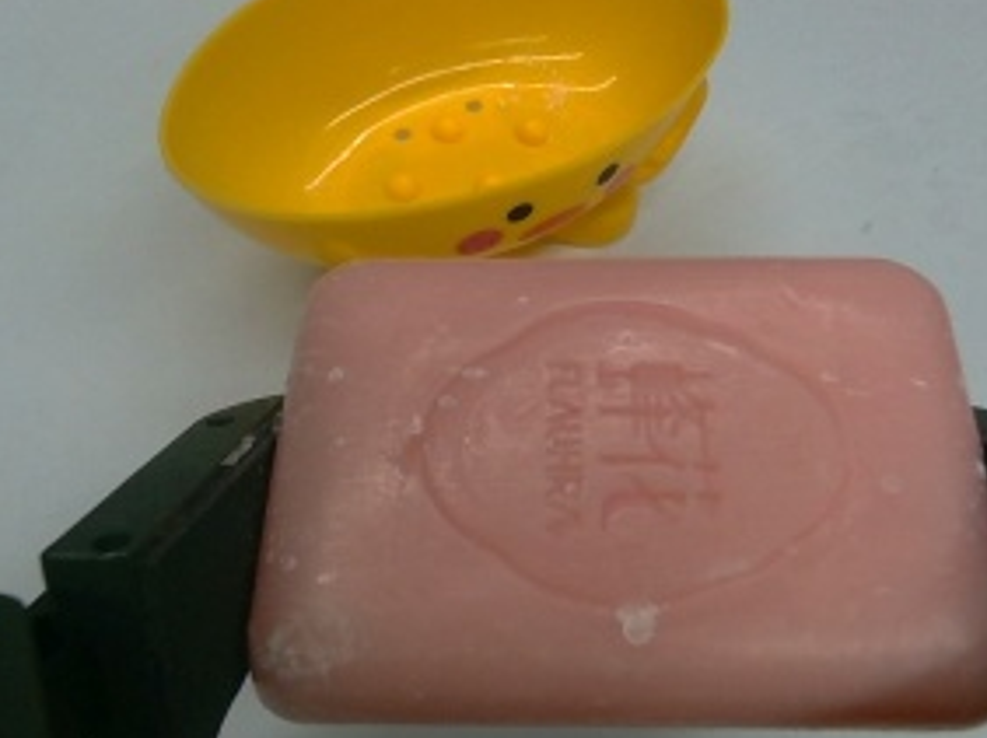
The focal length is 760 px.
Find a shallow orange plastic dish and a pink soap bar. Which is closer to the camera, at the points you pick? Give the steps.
Shallow orange plastic dish: pixel (432, 113), depth ≈ 18.9 cm
Pink soap bar: pixel (631, 519), depth ≈ 7.4 cm
Compare the depths: 7.4 < 18.9
Closer: pink soap bar
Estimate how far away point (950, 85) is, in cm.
24.8
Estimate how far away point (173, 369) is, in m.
0.181
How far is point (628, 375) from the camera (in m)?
0.080
